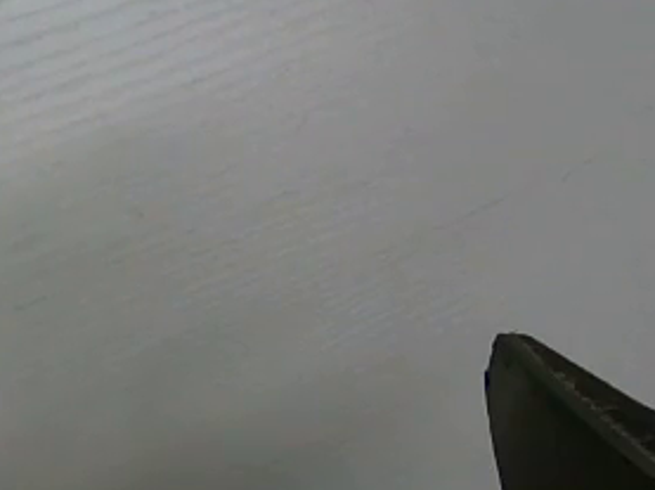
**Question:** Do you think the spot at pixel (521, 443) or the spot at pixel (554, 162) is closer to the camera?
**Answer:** spot at pixel (521, 443)

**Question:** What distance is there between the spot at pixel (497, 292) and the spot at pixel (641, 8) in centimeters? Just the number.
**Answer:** 9.9

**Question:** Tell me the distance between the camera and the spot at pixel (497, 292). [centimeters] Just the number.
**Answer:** 29.5

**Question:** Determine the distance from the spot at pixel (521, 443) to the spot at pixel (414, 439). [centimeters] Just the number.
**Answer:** 16.4

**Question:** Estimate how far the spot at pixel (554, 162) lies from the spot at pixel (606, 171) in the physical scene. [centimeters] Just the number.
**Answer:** 1.8

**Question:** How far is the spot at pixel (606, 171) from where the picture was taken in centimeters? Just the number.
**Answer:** 29.9

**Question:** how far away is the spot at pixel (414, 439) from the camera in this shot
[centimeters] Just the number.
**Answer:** 29.4

